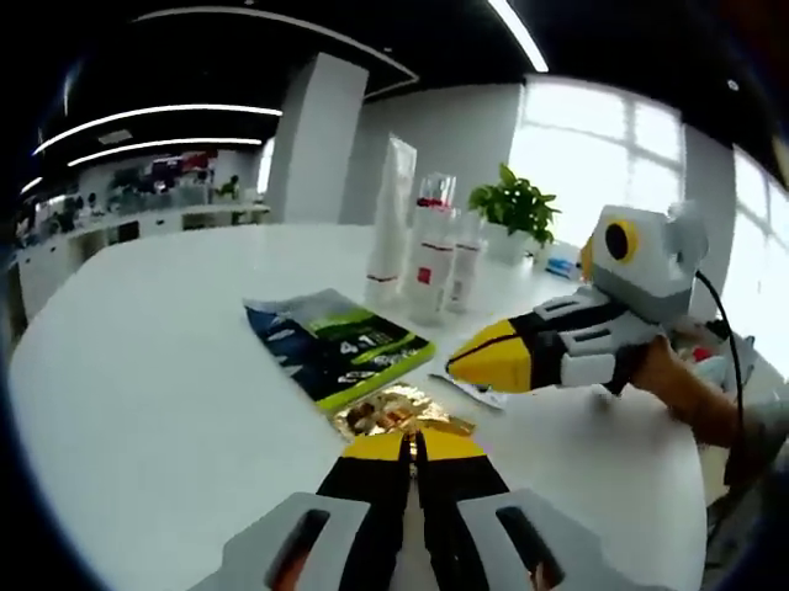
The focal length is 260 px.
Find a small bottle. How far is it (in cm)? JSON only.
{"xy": [470, 239], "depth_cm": 29.8}
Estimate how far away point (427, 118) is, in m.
2.440
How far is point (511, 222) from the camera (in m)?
0.855
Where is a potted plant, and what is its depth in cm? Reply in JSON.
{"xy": [515, 208], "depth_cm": 85.4}
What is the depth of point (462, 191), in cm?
242.7
